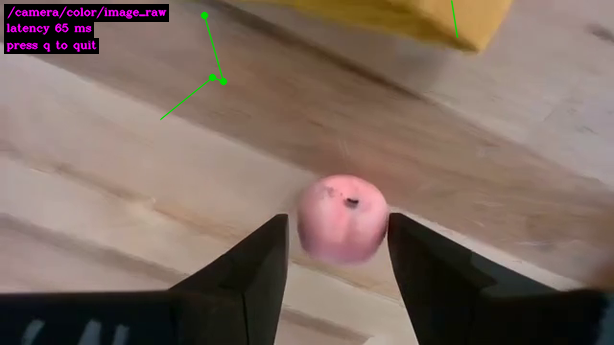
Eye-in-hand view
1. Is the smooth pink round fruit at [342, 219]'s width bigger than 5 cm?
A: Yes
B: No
B
